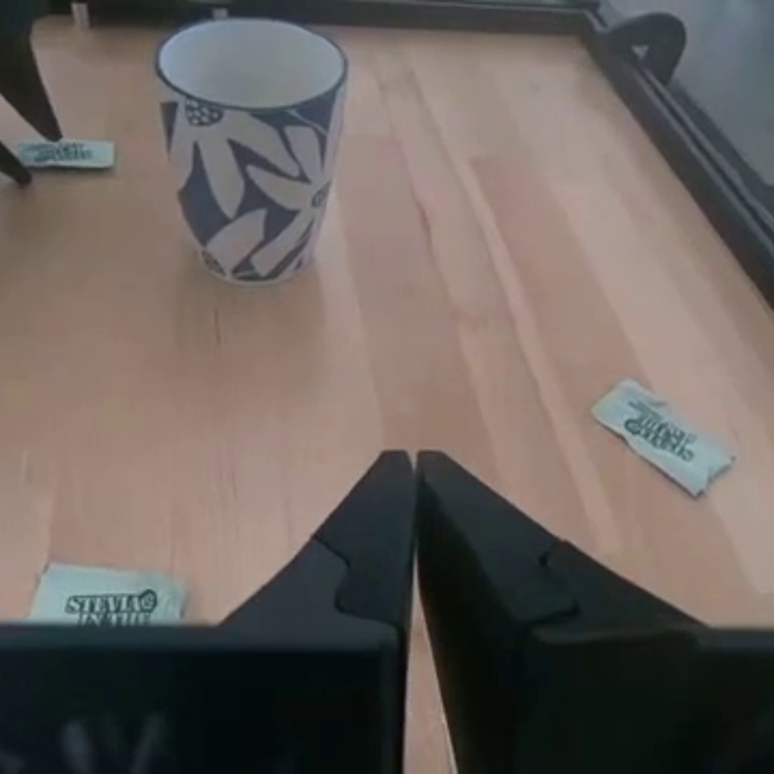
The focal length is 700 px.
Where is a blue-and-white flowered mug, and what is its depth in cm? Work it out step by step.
Position in the image: (250, 72)
Opposite edges: (168, 151), (336, 151)
Size in pixels = 336 - 168 = 168 px
Actual size ~ 7.6 cm
Depth = focal length * actual size / size in pixels = 700 * 7.6 / 168 = 31.7 cm
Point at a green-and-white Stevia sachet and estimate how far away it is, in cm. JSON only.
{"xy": [633, 411], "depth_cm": 34.1}
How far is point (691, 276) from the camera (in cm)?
41.5
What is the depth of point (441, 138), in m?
0.485
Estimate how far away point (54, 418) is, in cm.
30.5
